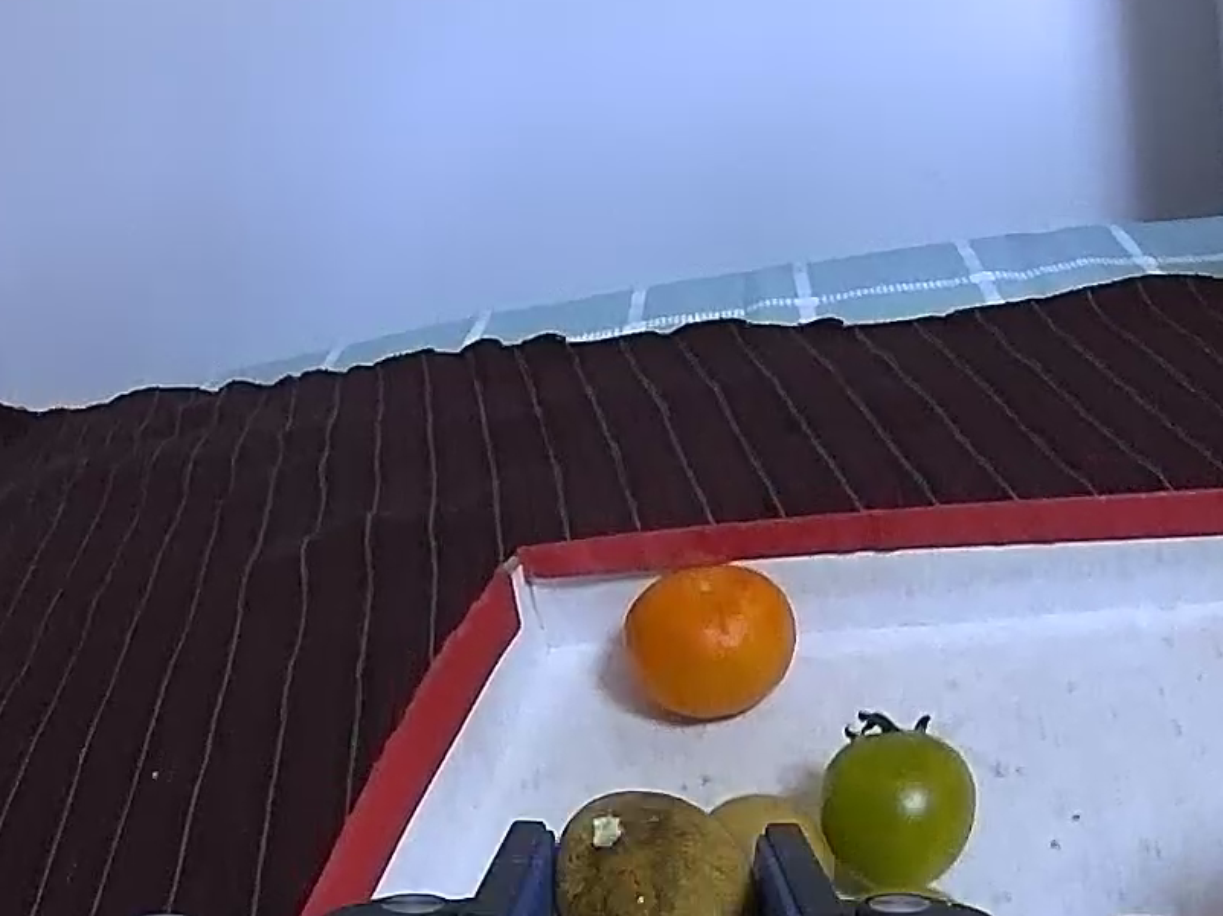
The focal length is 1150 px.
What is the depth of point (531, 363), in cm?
54.4
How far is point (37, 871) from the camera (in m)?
0.29
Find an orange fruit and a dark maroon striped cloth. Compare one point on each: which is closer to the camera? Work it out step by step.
Orange fruit: pixel (703, 631), depth ≈ 28.6 cm
Dark maroon striped cloth: pixel (127, 672), depth ≈ 37.8 cm
Depths: 28.6 < 37.8
Answer: orange fruit
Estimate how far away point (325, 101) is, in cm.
83.4
